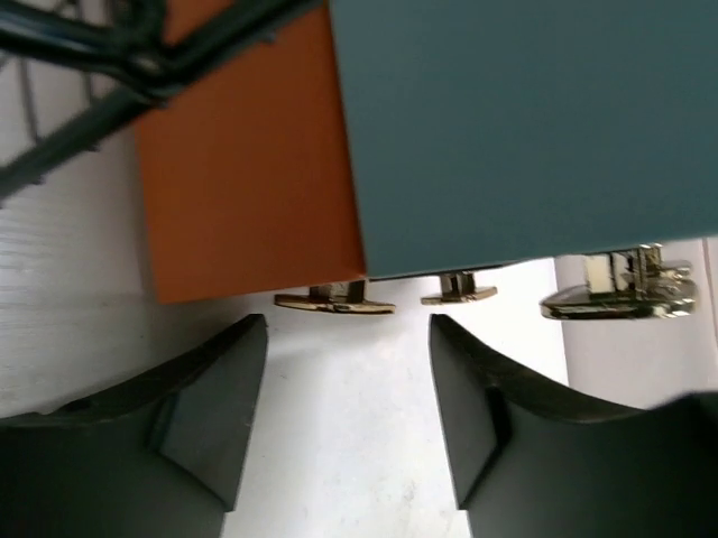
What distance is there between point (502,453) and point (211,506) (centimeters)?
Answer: Looks like 6.4 centimeters.
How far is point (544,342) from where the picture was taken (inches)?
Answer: Point (544,342) sits about 17.2 inches away.
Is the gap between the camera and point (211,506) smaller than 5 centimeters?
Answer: No.
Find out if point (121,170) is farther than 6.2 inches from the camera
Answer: No.
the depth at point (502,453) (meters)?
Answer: Estimated at 0.069 meters.
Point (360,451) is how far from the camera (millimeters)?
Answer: Its depth is about 191 millimeters.
